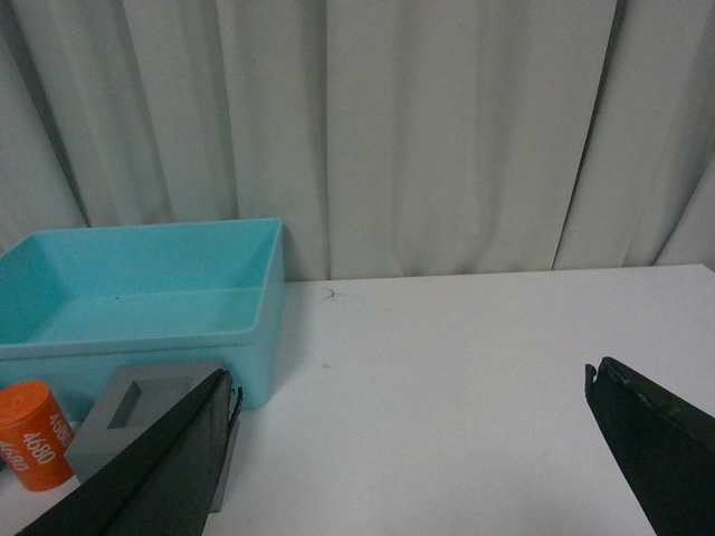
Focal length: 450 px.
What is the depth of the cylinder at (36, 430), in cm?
36.8
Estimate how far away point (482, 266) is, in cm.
63.9
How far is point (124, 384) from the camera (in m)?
0.352
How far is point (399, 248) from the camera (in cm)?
61.5
